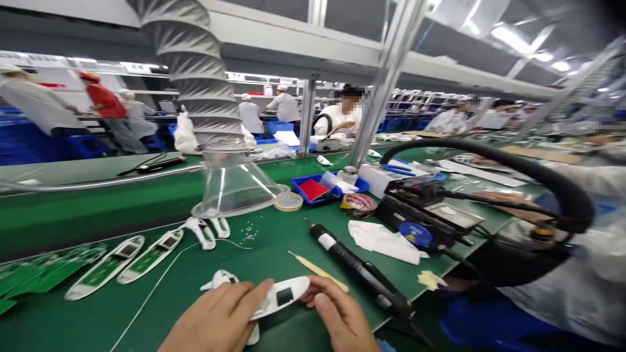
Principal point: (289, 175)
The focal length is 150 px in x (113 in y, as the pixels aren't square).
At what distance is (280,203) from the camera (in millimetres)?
434

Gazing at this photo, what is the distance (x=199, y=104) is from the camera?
0.684 feet

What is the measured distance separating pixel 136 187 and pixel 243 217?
1.059 feet

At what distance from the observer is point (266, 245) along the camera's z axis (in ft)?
1.061

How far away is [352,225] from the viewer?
1.213 feet

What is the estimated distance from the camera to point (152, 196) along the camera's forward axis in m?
0.420

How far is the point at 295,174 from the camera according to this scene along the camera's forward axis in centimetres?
92.3

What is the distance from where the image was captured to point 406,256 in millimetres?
303

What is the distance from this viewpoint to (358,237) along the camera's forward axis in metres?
0.343

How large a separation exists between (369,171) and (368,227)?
0.765 ft

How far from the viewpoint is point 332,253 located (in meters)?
0.300

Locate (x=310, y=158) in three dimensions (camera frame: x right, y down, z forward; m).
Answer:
(0.133, -0.144, 0.952)

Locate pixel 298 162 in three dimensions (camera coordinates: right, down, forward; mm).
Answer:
(55, -109, 882)

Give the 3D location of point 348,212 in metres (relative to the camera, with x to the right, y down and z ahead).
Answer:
(0.160, 0.127, 0.409)
